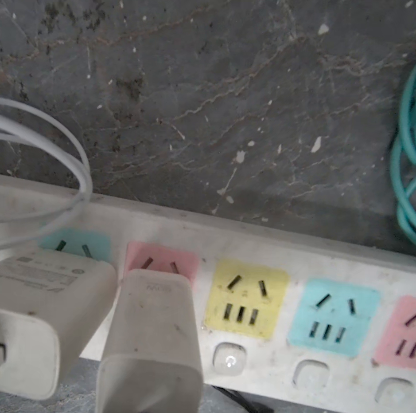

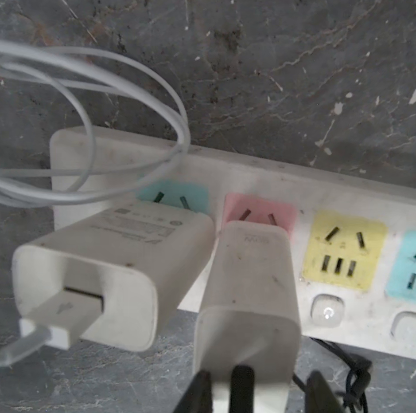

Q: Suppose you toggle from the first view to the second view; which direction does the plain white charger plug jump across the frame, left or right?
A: Right.
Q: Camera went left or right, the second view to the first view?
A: Right.
